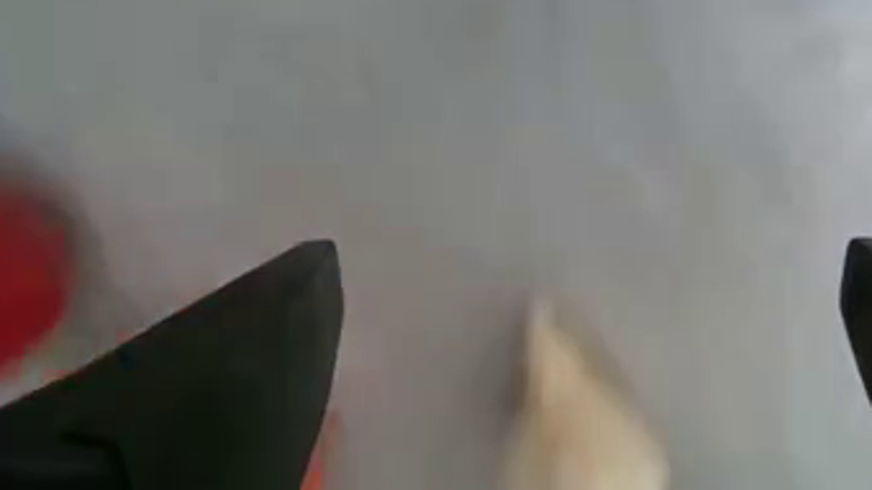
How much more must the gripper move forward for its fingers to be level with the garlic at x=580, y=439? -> 8.6 centimetres.
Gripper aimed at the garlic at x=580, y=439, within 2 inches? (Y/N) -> N.
